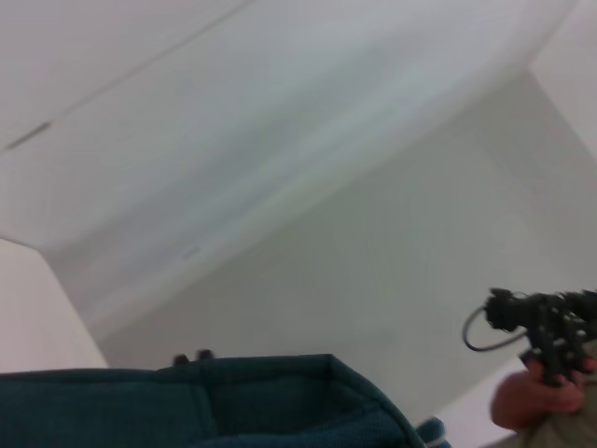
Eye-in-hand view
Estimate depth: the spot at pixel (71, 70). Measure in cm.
approx. 46.4 centimeters
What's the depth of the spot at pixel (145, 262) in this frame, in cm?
approx. 108.9 centimeters
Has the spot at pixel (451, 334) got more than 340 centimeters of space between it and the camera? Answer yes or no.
no
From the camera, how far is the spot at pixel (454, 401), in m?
approx. 1.599 meters
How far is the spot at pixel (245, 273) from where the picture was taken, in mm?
approx. 1565 millimeters
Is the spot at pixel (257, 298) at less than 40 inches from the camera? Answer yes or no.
no
